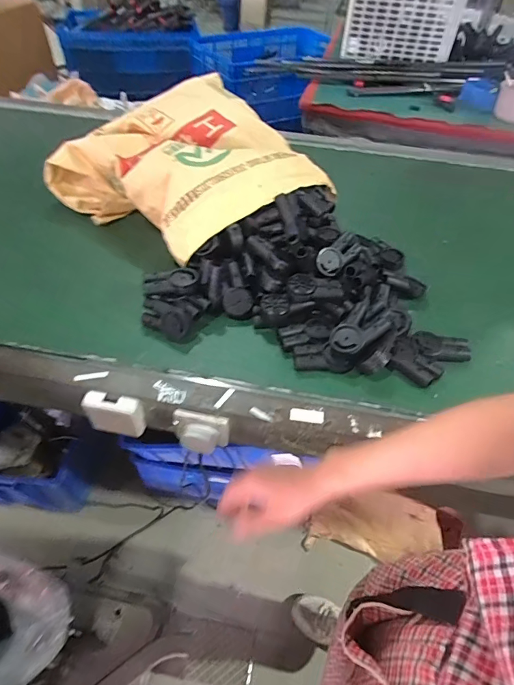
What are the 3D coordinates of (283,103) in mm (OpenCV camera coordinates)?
(170, -1503, 2524)

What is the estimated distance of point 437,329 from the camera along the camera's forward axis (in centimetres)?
80.2

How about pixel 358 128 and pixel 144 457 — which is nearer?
pixel 144 457

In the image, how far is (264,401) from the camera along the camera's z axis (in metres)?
0.631

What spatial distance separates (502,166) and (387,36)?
585mm

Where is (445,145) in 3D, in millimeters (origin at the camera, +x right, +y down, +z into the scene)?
(597, -621, 1268)

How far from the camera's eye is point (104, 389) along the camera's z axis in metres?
0.637

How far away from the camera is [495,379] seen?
703 mm

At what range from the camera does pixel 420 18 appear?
1.334 m

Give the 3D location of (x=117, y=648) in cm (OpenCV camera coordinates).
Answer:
(-33.8, 74.4, 97.6)

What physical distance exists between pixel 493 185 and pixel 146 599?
153.2 cm

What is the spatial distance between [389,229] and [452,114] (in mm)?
490

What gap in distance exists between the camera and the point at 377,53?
1.378 m

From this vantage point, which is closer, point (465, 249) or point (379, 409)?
point (379, 409)

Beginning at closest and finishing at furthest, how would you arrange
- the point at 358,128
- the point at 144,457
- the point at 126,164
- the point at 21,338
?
the point at 21,338
the point at 126,164
the point at 144,457
the point at 358,128

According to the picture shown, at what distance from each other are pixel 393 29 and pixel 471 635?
165.3 cm

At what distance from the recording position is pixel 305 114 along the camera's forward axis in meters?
1.275

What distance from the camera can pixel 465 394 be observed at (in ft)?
2.238

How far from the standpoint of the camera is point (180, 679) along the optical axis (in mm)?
1019

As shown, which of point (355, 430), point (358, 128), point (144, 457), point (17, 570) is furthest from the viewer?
point (358, 128)

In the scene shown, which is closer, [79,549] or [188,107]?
[188,107]

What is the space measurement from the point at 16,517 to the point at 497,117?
6.318 feet

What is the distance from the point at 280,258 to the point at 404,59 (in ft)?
3.728
